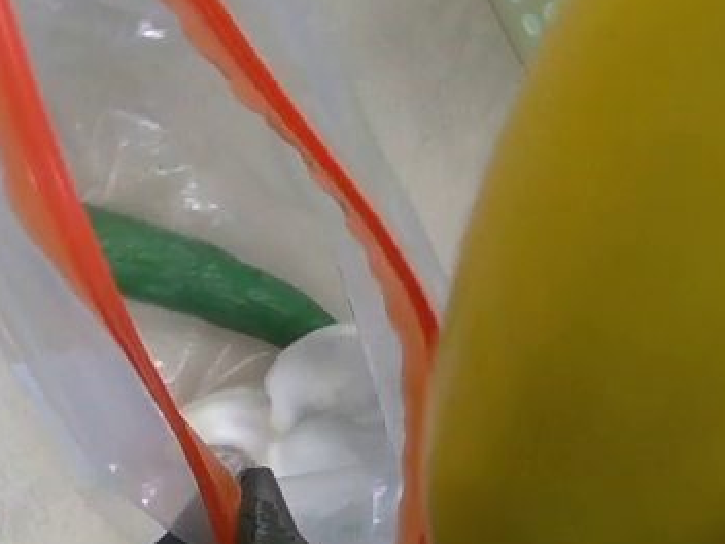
How far does the camera sit from point (31, 442)? No need to be exact.
Answer:
approximately 11 inches
How far is point (408, 56) from where the picture was taken? No need to be exact.
Answer:
approximately 13 inches
Are the camera and point (410, 227) separated by more than 6.8 inches? (Y/N)
Answer:
Y
Are the camera and point (468, 188) separated by more than 10 inches? (Y/N)
Answer:
Y
If you stretched a string from point (198, 215) straight to point (400, 170), how long would it be? No need to be exact.
Answer:
approximately 3 inches
Can you estimate how far point (408, 56) is from point (468, 188)? No need to be exact.
Answer:
approximately 2 inches
What's the depth of point (400, 170) in this frame? No need to be exact.
Answer:
approximately 13 inches
